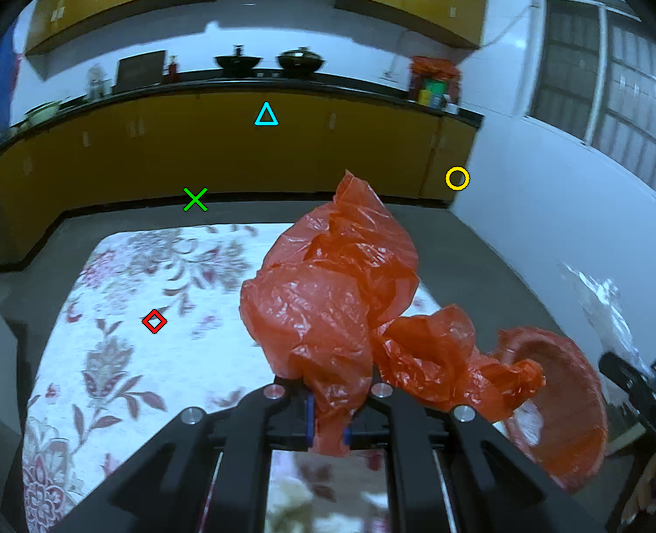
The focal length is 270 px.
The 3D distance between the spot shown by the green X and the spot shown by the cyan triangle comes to 0.71 m.
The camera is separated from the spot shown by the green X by 1.54 m.
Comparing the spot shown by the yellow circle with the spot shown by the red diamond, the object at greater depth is the spot shown by the yellow circle.
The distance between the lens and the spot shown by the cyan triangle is 1.29 m.
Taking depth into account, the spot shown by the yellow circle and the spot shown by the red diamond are 2.16 m apart.
